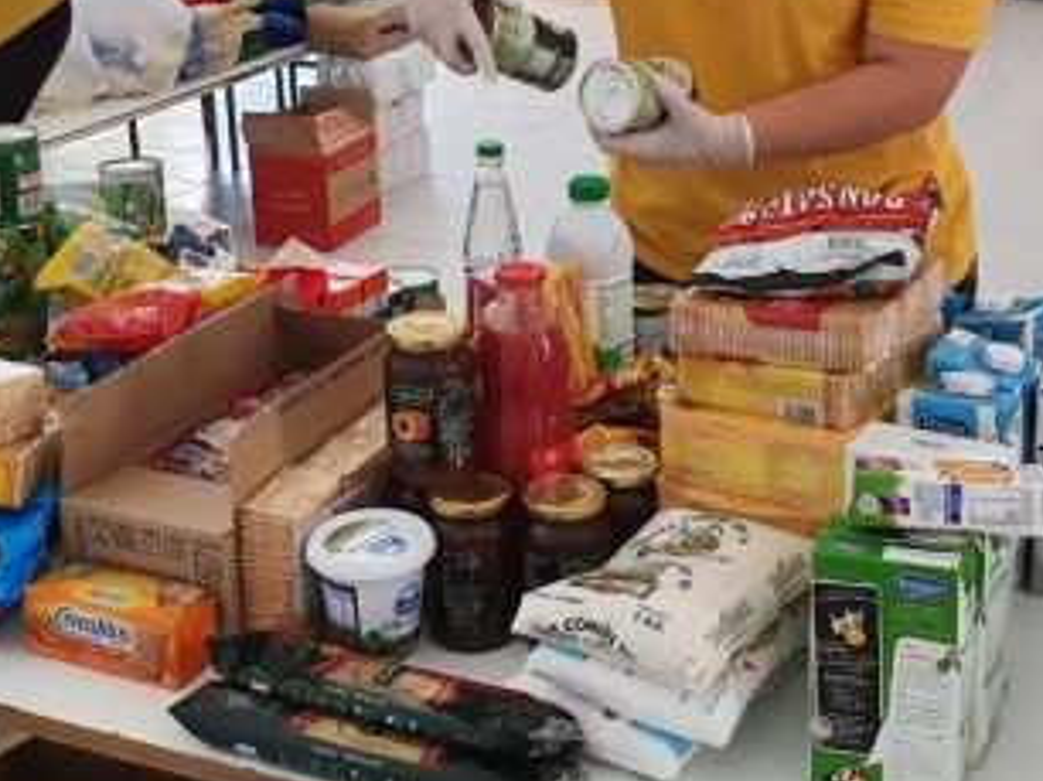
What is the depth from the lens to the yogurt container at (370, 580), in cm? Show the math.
Edge pixels: (371, 507), (371, 653)
True size across the view ~ 11.8 cm
Size in the image = 653 - 507 = 146 px
Focal length ~ 1750 px
Depth = focal length * true size / size in the image = 1750 * 11.8 / 146 = 141.4 cm
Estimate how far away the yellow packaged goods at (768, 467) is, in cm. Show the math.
Edge pixels: (659, 443), (847, 476)
True size across the view ~ 15.6 cm
Size in the image = sqrt((847 - 659)**2 + (476 - 443)**2) = 191 px
Depth = focal length * true size / size in the image = 1750 * 15.6 / 191 = 142.9 cm
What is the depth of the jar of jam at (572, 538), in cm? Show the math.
Edge pixels: (558, 471), (558, 581)
True size across the view ~ 9.0 cm
Size in the image = 581 - 471 = 110 px
Depth = focal length * true size / size in the image = 1750 * 9.0 / 110 = 143.2 cm
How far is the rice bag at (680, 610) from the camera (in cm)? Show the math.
Edge pixels: (521, 597), (805, 595)
True size across the view ~ 21.6 cm
Size in the image = sqrt((805 - 521)**2 + (597 - 595)**2) = 284 px
Depth = focal length * true size / size in the image = 1750 * 21.6 / 284 = 133.1 cm
